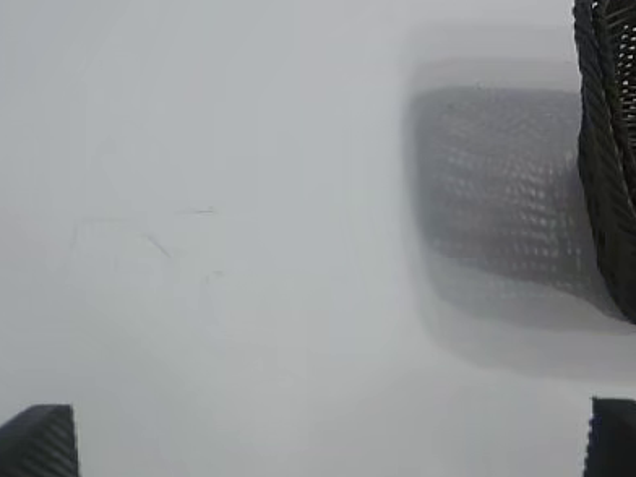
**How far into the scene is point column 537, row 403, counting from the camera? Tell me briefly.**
About 39.5 cm.

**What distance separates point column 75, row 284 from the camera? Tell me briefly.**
I'd estimate 42.9 cm.

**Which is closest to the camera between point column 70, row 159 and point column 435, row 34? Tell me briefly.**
Point column 70, row 159 is closer.

